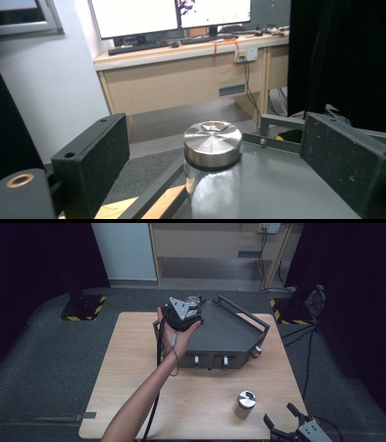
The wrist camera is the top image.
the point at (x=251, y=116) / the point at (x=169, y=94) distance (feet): 3
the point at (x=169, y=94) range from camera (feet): 4
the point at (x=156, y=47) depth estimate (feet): 5
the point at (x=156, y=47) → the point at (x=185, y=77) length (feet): 1
